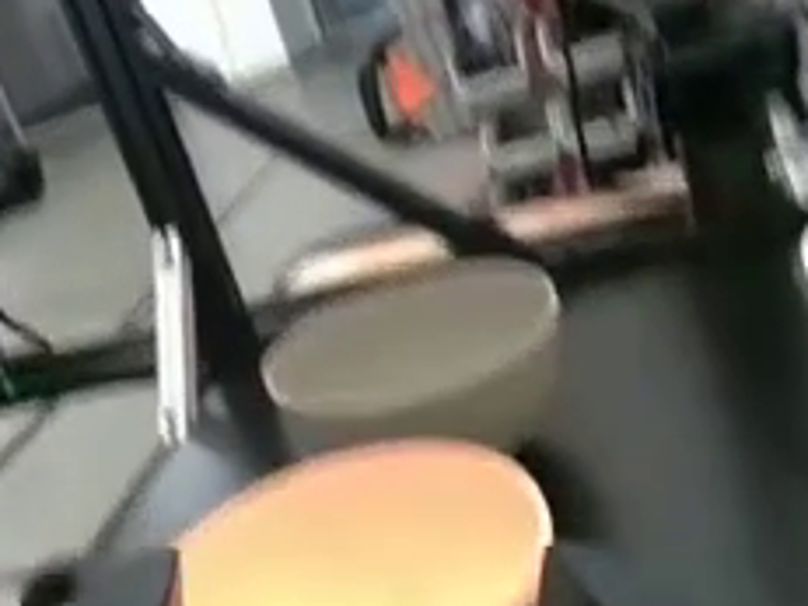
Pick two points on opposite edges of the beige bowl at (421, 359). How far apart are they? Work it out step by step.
Actual span ≈ 14.8 cm
Edge pixels: (267, 355), (557, 355)
Apparent span = 557 - 267 = 290 px
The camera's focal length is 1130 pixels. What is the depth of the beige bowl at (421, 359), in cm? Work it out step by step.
Distance = focal length · actual span / apparent span = 1130 · 14.8 / 290 = 57.7 cm
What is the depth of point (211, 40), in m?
4.068
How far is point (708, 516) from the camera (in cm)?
46.4
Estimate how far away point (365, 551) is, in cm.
45.6
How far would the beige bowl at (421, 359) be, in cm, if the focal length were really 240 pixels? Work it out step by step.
Distance = focal length · actual span / apparent span = 240 · 14.8 / 290 = 12.2 cm
